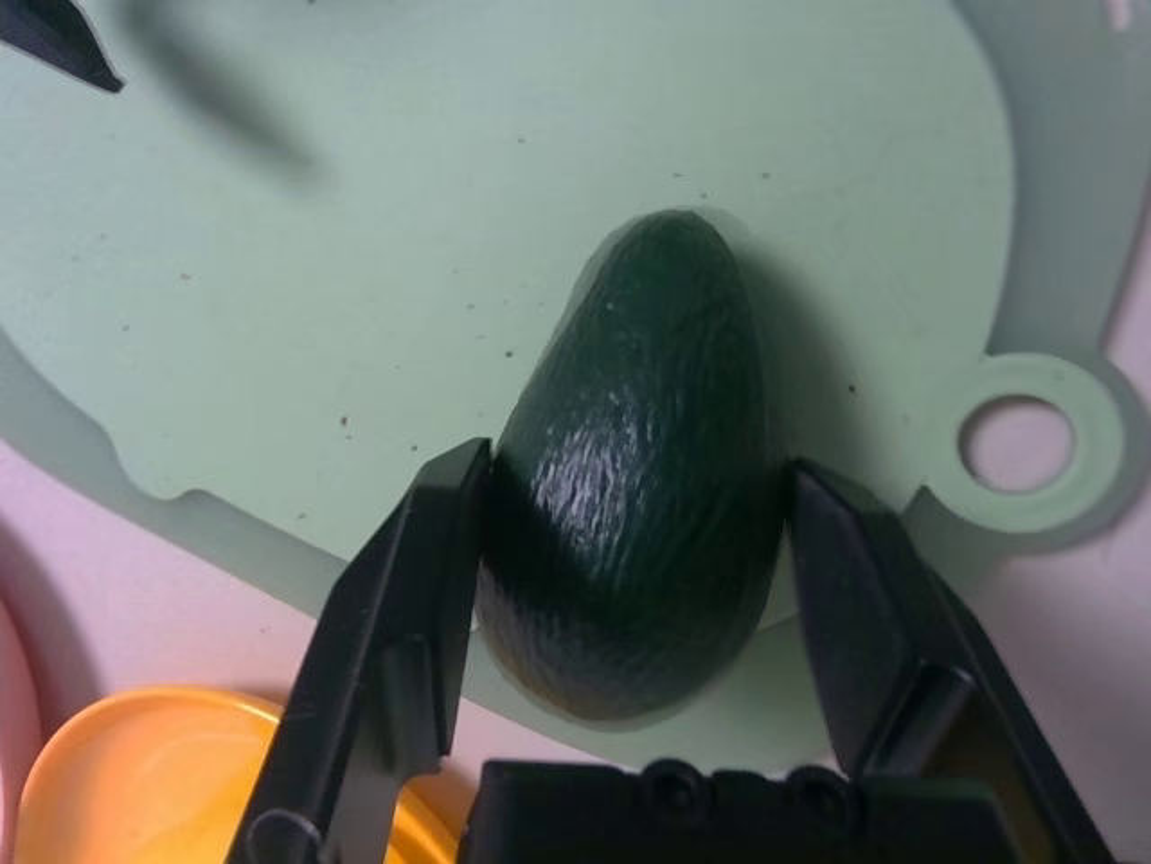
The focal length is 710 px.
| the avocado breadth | 46 mm |
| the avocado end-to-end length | 85 mm |
